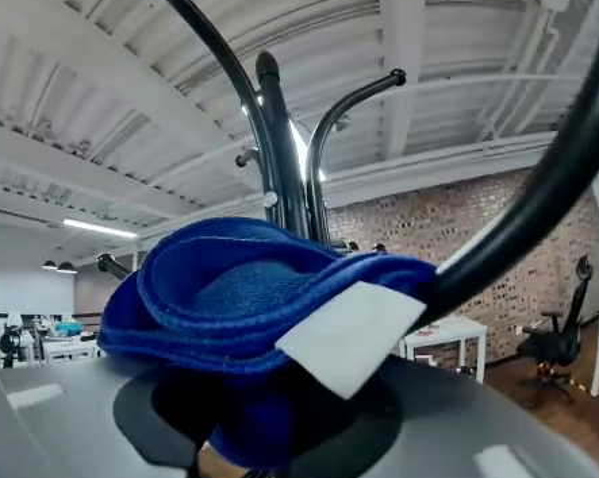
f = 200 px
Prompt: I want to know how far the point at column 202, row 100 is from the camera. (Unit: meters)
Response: approx. 1.29 m

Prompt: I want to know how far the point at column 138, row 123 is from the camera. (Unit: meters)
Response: approx. 1.28 m

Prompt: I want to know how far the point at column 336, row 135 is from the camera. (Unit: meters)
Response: approx. 2.05 m

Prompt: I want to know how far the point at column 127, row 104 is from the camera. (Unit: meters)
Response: approx. 1.06 m

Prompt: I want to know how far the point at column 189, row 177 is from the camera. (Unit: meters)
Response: approx. 2.33 m

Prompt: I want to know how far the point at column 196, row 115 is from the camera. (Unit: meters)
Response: approx. 1.34 m

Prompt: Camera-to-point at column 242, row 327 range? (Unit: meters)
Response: approx. 0.07 m

